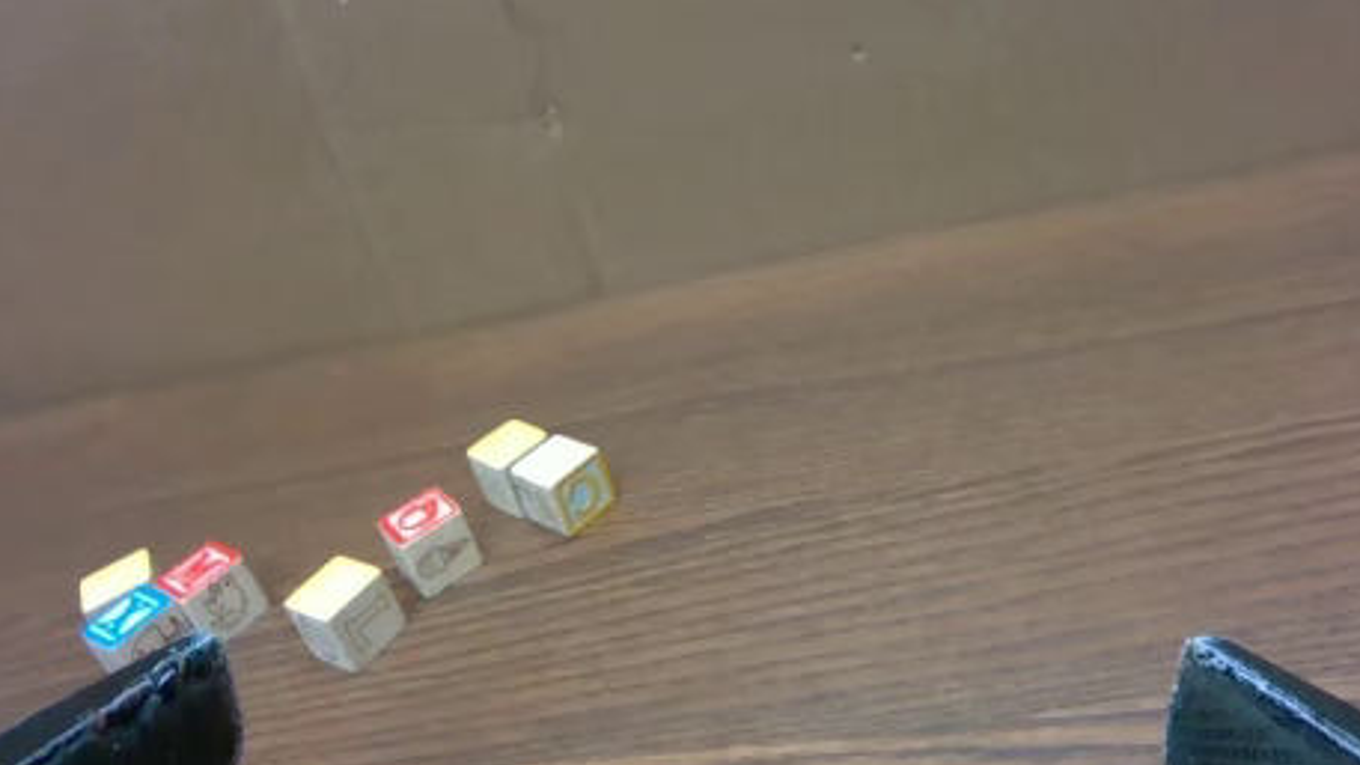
In reality, the sketch block at (343, 608) is 0.038 m wide.
In camera coordinates, the sketch block at (343, 608) has a depth of 0.380 m.
